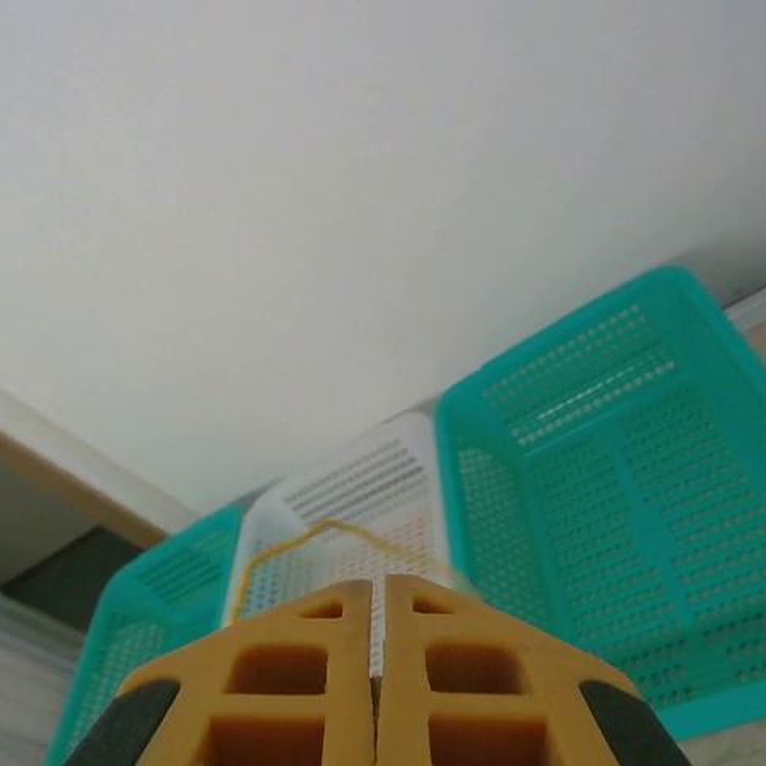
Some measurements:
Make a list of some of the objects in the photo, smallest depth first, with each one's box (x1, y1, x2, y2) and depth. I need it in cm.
1. white plastic basket: [225, 413, 451, 675]; 69.4 cm
2. yellow string: [229, 520, 478, 624]; 69.8 cm

